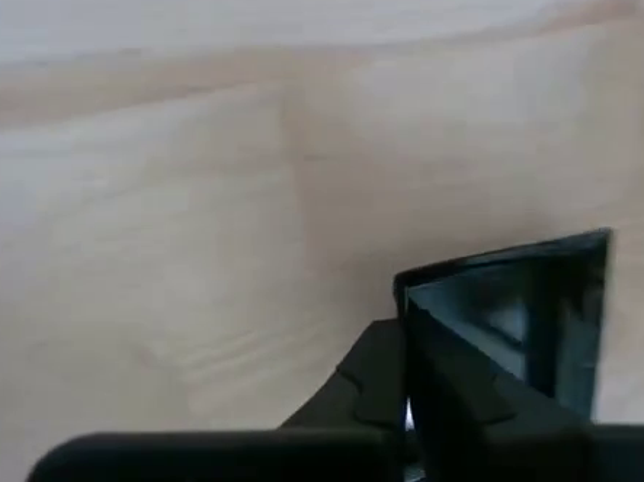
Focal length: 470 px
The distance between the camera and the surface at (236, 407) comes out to 5 in.
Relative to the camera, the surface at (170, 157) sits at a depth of 4 in.
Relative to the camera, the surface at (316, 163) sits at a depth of 4 in.
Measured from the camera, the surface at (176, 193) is 4 in away.
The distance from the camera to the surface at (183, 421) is 5 in.
